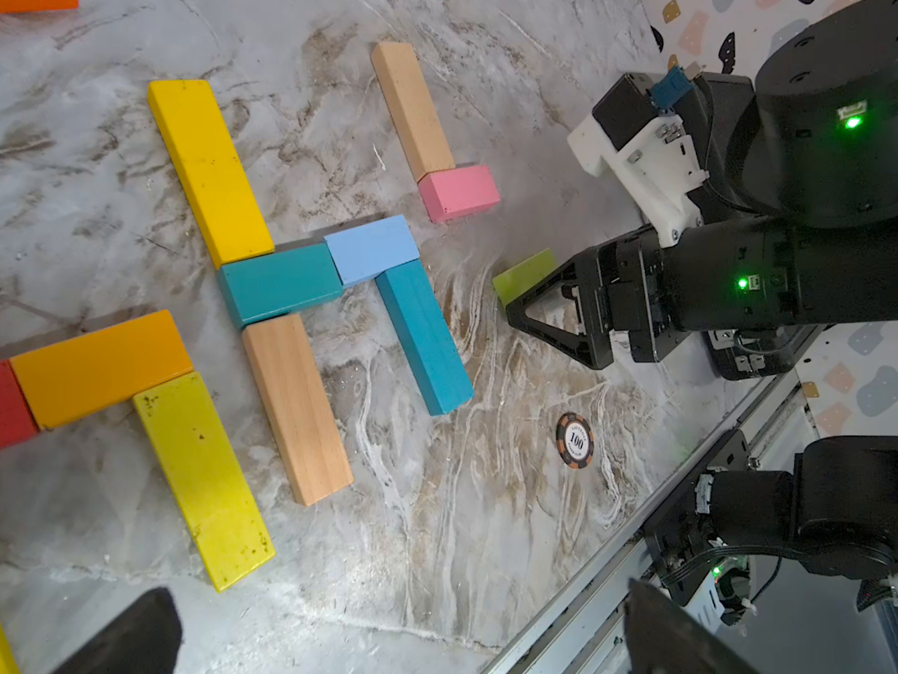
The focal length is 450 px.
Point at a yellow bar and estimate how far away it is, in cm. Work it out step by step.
Pixel: (177, 410)
Opposite edges: (165, 382), (248, 573)
Span in pixels = √((248 - 165)² + (573 - 382)²) = 208 px
Actual span ≈ 8.8 cm
Distance = focal length · actual span / span in pixels = 450 · 8.8 / 208 = 19.0 cm
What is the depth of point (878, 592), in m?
0.552
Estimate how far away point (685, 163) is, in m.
0.264
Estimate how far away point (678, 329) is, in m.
0.268
